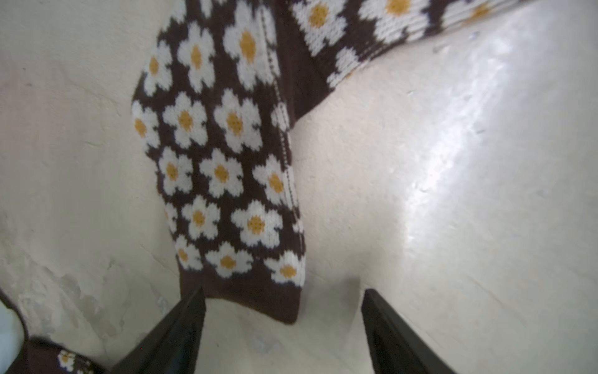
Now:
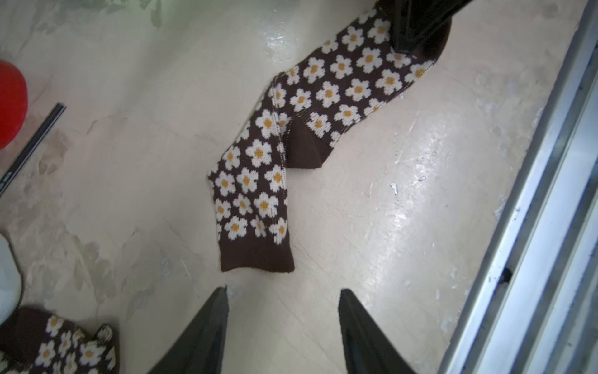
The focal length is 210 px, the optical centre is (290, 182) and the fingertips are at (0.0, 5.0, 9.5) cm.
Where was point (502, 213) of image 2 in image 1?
out of view
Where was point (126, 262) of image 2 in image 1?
[115, 300]
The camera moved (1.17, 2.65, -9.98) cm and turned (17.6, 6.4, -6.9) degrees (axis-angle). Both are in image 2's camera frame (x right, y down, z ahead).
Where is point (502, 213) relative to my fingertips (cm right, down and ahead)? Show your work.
Match in image 1: out of view, so can't triangulate
Estimated depth ≈ 16.6 cm
Right of the camera ≈ 16.9 cm
Down from the camera ≈ 2.3 cm
Offset = (right, down, depth) − fingertips = (16.9, 2.3, 16.6) − (0.0, 5.0, 9.5) = (16.9, -2.7, 7.1) cm
Between the fingers? no
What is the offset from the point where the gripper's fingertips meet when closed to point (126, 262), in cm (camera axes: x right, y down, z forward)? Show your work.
Match in image 1: (115, 300)
Lens distortion: small
Corrected for the turn = (115, 300) rotated by (-17.6, -6.4, 6.9) degrees = (-13, 397)
Parallax in x = -13 − 126 = -139 px
Pixels from centre = -13 − 290 = -303 px
Depth = (focal length × move right − pixels from centre × move ahead) ÷ parallax = (210 × 1.17 − (-303) × (-9.98)) ÷ (-139) = (245.7 − 3023.94) ÷ (-139) = -2778.24 ÷ (-139) = 20.0 cm
Right of the camera ≈ -15.7 cm
Down from the camera ≈ 7.2 cm
Offset = (right, down, depth) − fingertips = (-15.7, 7.2, 20.0) − (0.0, 5.0, 9.5) = (-15.7, 2.2, 10.5) cm
Between the fingers? no
